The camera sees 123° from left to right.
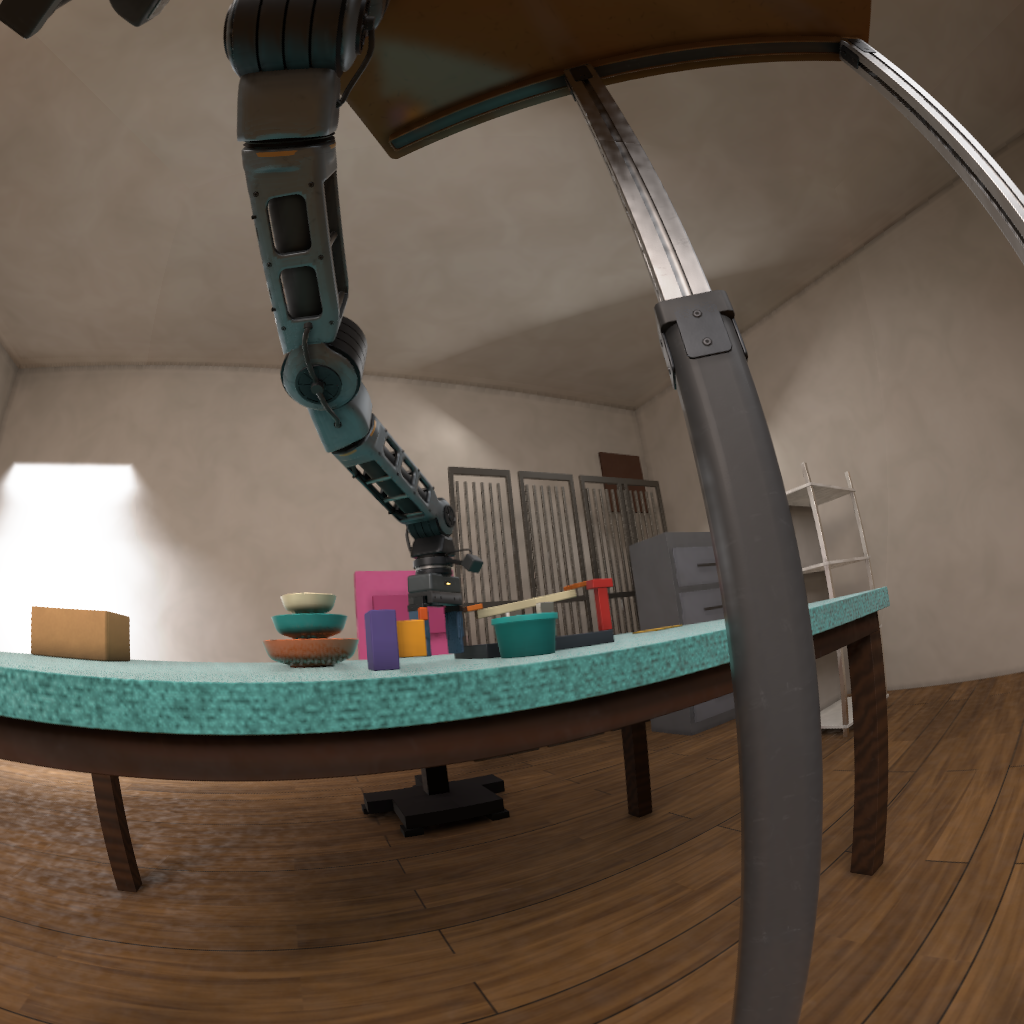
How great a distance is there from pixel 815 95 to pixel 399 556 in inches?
156.35

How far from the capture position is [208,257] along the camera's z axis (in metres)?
2.180

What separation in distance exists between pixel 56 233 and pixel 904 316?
17.442 ft

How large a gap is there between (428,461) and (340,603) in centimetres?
132.6

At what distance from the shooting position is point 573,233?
2512mm

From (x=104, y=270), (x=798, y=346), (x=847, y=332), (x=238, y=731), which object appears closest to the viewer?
(x=238, y=731)

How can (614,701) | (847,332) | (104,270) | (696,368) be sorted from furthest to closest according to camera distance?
(847,332) → (104,270) → (614,701) → (696,368)

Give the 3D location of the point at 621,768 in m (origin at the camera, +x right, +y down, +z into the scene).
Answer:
(0.586, 1.372, 2.263)

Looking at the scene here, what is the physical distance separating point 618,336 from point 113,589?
13.996 ft

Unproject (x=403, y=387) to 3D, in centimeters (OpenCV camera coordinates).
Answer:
(-91.8, -105.3, 388.4)

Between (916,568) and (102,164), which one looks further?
(916,568)

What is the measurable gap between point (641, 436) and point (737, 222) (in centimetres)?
268.4

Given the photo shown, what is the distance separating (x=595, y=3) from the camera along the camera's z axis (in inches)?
13.35

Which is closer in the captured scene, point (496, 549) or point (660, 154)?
point (660, 154)

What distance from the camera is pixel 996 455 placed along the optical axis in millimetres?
1744

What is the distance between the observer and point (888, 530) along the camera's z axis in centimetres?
246.0

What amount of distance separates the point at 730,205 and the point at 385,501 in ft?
9.197

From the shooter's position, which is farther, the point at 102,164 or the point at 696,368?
the point at 102,164

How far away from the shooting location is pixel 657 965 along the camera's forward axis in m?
0.652

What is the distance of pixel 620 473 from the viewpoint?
14.997ft

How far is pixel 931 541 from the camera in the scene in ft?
7.102

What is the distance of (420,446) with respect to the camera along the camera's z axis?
12.460 feet

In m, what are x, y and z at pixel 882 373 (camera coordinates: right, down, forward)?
(2.497, -0.933, 2.454)
